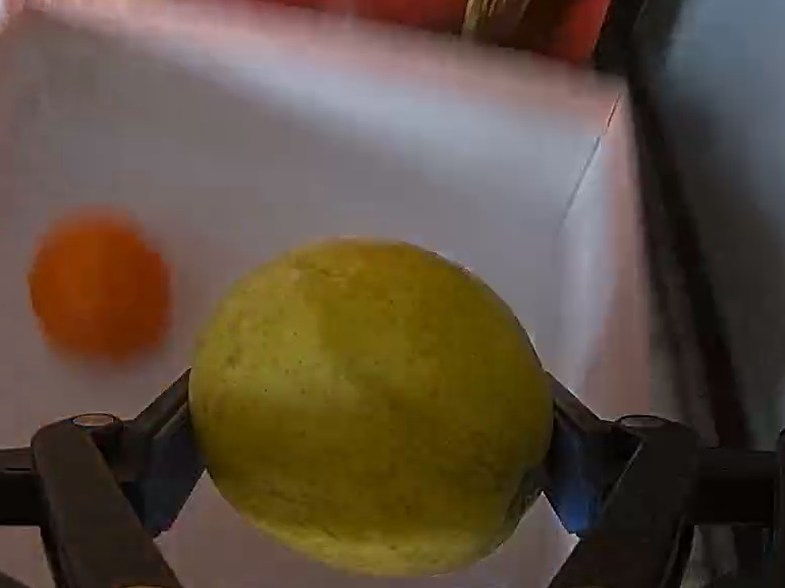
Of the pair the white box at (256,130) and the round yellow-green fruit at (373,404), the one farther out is the white box.
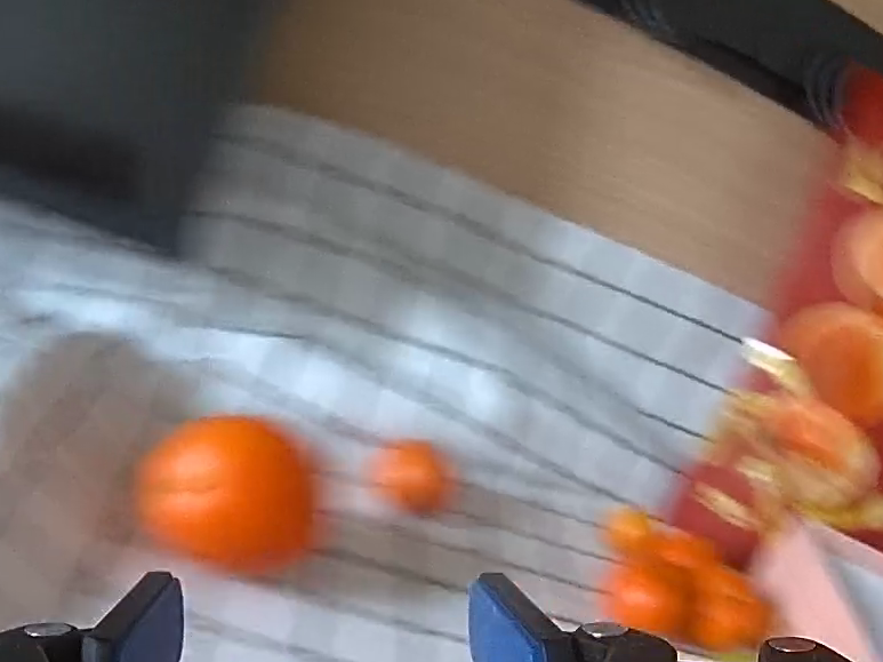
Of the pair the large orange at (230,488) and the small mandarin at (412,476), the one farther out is the small mandarin.
